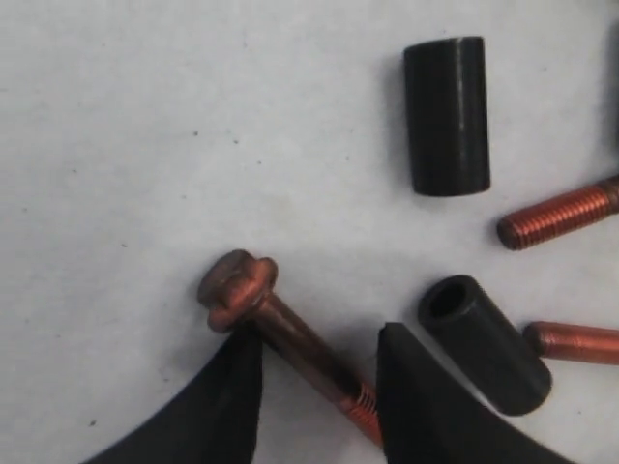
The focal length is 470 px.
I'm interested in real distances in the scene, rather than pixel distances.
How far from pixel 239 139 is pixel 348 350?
0.204 feet

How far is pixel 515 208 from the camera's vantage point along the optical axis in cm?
12.8

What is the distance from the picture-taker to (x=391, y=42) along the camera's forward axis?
11.3cm

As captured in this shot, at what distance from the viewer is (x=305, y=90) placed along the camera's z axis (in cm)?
11.2

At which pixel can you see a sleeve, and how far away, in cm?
(483, 344), 11.5 cm

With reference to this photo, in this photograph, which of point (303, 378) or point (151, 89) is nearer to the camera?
point (151, 89)

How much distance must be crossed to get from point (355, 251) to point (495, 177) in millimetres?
42

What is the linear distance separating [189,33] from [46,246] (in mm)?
58

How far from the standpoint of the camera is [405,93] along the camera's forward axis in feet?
0.369

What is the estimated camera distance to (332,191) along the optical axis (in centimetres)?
11.8

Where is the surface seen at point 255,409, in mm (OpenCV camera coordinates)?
(-12, 40, 96)

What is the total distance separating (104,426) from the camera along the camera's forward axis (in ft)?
0.388

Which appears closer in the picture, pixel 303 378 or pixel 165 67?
pixel 165 67

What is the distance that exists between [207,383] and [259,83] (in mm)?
65

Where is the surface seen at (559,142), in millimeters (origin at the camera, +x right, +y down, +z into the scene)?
(65, -18, 126)

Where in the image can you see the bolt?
(290, 337)

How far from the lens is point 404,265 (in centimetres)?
12.5

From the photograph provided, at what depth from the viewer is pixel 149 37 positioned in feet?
0.339
